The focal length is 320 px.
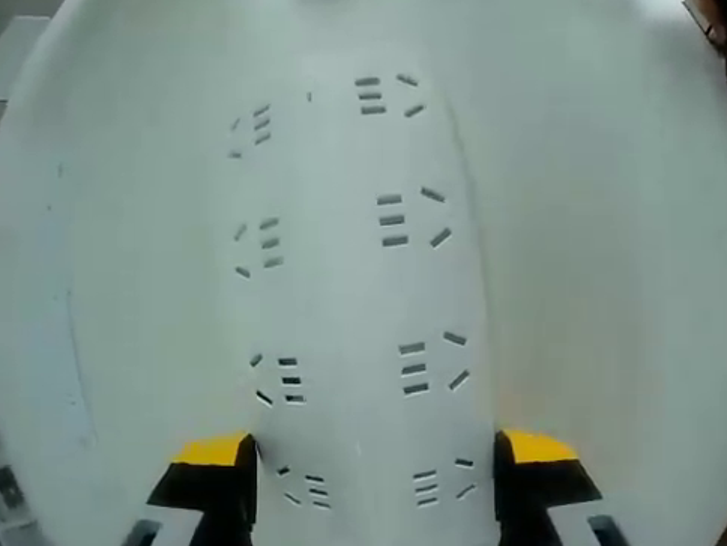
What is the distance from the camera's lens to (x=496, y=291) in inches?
4.58

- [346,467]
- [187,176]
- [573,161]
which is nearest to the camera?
[346,467]

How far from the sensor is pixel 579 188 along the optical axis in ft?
0.37

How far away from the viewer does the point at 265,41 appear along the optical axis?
138 mm

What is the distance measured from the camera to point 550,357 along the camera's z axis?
4.38 inches

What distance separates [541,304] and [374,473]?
89 millimetres

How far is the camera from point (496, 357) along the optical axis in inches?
4.53

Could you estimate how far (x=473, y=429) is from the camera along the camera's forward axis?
9.2 centimetres

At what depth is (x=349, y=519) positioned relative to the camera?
0.09m

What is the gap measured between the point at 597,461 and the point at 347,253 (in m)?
0.15

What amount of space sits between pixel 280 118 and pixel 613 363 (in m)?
0.17

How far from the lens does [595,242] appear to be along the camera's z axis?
0.360 feet

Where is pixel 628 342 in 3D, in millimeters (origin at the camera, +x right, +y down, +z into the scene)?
(121, 30, 105)

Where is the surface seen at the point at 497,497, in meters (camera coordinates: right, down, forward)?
(0.043, 0.070, 0.076)

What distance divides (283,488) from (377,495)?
3.9 centimetres

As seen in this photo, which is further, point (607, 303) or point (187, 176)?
point (187, 176)

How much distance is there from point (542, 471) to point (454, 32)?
0.19 metres

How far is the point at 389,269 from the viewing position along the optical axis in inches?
3.63

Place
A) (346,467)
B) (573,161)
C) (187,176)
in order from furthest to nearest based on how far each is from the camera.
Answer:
(187,176) → (573,161) → (346,467)

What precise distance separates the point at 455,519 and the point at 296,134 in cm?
14.9

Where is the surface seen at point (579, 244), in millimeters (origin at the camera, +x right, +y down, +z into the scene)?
(90, -13, 111)

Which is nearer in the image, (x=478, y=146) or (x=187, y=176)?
(x=478, y=146)

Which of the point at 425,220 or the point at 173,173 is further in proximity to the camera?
the point at 173,173
